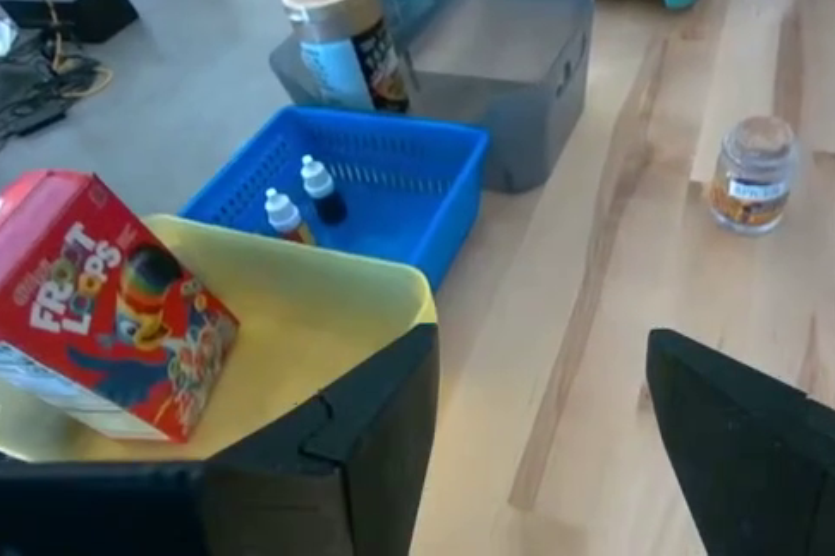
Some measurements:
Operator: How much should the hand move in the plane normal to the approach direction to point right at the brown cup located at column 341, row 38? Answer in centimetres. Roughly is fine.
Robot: left 11 centimetres / up 6 centimetres
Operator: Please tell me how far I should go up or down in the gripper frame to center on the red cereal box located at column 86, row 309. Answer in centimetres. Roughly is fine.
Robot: down 4 centimetres
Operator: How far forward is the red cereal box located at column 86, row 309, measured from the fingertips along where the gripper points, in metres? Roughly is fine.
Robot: 0.11 metres
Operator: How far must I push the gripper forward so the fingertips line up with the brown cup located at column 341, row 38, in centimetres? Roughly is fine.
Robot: 27 centimetres
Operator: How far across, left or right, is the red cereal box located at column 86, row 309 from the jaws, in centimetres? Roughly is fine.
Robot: left 18 centimetres
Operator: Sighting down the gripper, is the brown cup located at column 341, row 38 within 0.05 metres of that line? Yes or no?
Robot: no
